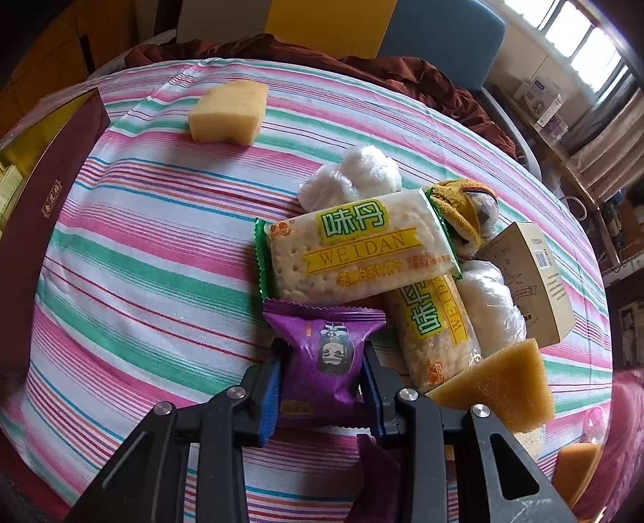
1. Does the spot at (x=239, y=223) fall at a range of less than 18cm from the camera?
yes
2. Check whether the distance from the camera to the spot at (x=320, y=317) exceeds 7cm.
yes
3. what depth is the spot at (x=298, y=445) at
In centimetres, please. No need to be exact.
about 11cm
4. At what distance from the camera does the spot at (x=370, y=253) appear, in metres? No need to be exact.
about 0.12m
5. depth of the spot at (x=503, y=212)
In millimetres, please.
about 221mm
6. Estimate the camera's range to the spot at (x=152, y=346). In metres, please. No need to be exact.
about 0.11m
